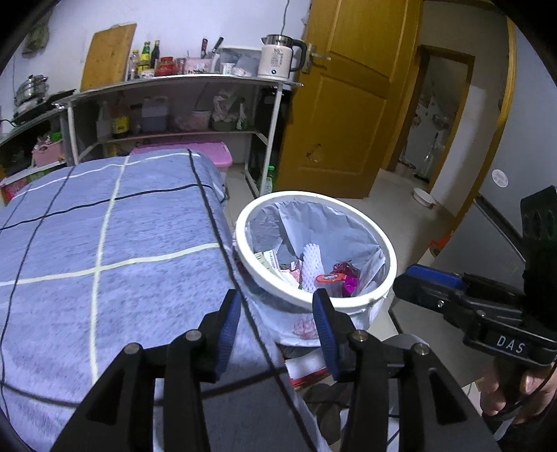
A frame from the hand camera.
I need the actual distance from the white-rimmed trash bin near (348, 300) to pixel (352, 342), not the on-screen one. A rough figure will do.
16 cm

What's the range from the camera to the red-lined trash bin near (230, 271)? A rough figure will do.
No red-lined trash bin in this image

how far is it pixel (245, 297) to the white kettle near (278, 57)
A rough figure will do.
96 cm

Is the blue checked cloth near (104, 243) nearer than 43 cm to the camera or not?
Yes

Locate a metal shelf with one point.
(181, 81)

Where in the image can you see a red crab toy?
Red crab toy not visible

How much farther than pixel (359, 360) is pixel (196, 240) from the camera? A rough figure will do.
18 cm

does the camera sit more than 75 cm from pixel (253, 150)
Yes

